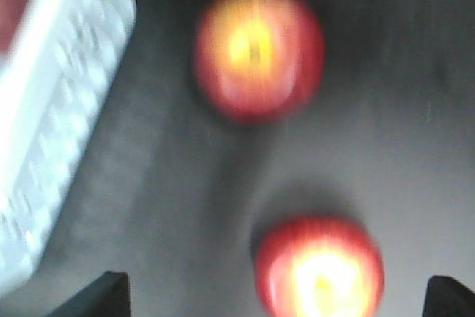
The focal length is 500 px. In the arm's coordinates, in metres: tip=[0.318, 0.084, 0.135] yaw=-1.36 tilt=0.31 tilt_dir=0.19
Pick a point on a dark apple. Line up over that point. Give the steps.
Dark apple: at (259, 36)
Spot straight below the gripper: (274, 208)
Gap right in the image: about -0.011 m
Gap up in the image: about 0.104 m
Image right, in the arm's axes = (cos(yaw), sin(yaw)) = (cos(-1.36), sin(-1.36)) = (0.209, -0.978)
Image up, in the arm's axes = (-sin(yaw), cos(yaw)) = (0.978, 0.209)
Move = gap right * image right + gap up * image up = -0.011 * (0.209, -0.978) + 0.104 * (0.978, 0.209) = (0.099, 0.032) m
New position = tip + move = (0.318, 0.084) + (0.099, 0.032) = (0.417, 0.116) m
Distance to move = sqrt(0.099^2 + 0.032^2) = 0.104 m
Lined up to begin with (within 0.02 m)? 0.104 >= 0.02, so no
